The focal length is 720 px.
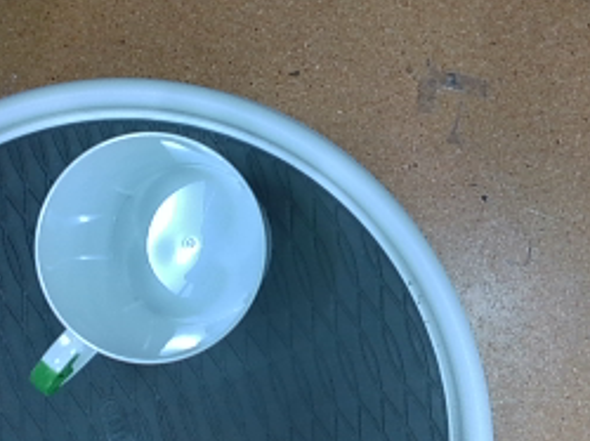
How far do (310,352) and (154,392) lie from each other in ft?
0.222

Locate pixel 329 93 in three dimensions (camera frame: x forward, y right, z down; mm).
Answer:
(483, 23, -85)

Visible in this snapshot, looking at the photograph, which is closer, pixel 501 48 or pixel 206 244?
pixel 206 244

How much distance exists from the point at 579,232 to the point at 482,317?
0.272ft

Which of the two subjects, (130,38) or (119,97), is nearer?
(119,97)

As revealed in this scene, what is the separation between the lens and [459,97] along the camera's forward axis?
482 millimetres

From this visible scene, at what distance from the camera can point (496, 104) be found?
0.481m

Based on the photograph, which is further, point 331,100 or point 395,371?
point 331,100

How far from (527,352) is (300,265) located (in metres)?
0.232

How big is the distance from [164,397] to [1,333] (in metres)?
0.075

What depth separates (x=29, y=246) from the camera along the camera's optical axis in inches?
12.11

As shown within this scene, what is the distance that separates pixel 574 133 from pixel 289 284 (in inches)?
10.56

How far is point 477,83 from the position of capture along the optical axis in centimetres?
48.2

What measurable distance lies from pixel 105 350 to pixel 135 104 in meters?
0.115

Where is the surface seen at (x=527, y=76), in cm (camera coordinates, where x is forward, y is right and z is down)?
(48.2, 15.2, -9.5)

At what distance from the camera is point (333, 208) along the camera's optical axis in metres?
0.303

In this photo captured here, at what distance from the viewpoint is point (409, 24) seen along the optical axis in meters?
0.485

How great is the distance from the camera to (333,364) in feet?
0.988

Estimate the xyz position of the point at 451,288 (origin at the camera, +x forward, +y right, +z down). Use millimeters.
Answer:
(292, 63, 27)

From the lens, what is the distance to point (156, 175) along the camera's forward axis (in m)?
0.283

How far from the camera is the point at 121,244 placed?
0.290m
